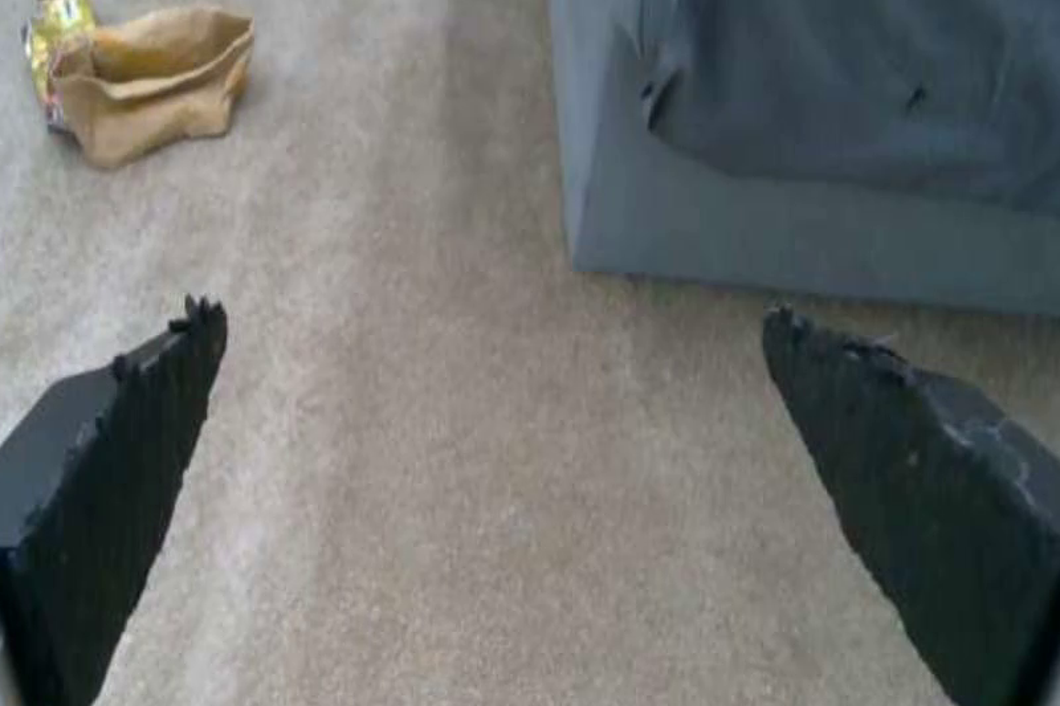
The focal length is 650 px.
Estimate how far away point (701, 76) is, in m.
0.352
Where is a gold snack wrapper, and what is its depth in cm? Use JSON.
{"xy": [62, 8], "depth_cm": 70.5}
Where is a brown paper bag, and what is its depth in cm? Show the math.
Pixel: (142, 84)
Edge pixels: (63, 110), (251, 52)
Span in the image = sqrt((251 - 63)**2 + (110 - 52)**2) = 197 px
Physical span ~ 17.4 cm
Distance = focal length * physical span / span in the image = 650 * 17.4 / 197 = 57.4 cm
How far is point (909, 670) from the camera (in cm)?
38.1
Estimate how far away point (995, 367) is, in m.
0.491
